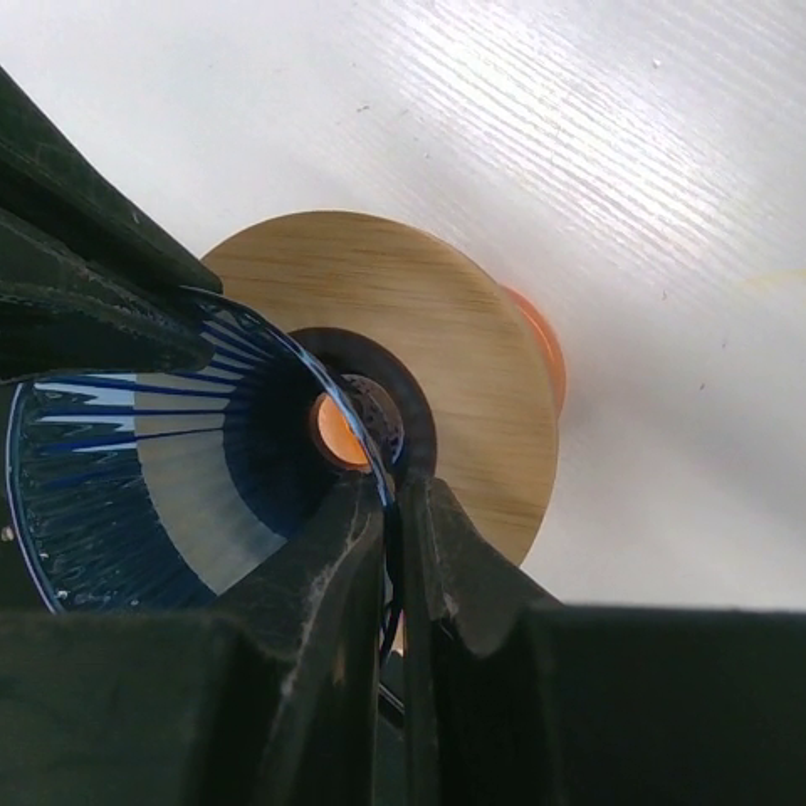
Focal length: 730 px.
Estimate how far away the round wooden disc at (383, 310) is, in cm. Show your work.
Actual size ≈ 9.3 cm
Opposite edges: (283, 216), (555, 471)
Size in the image = √((555 - 283)² + (471 - 216)²) = 373 px
Depth = focal length × actual size / size in the image = 730 × 9.3 / 373 = 18.2 cm
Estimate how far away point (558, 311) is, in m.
0.31
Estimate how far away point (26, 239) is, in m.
0.10
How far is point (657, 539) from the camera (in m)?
0.31
